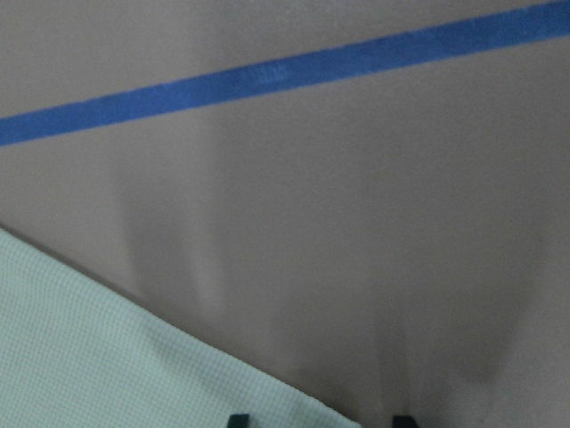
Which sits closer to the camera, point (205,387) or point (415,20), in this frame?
Point (415,20).

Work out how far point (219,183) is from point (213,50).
0.05 m.

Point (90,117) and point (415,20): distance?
0.12 m.

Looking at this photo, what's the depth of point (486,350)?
0.14 m.

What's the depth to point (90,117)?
0.15 m.

